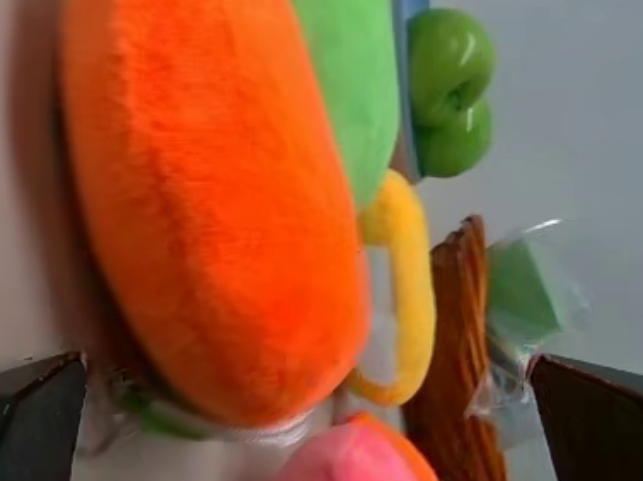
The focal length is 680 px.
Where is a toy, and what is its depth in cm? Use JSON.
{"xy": [219, 203], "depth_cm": 9.9}
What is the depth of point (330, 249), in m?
0.111
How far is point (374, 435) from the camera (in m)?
0.171
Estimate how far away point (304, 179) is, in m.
0.107
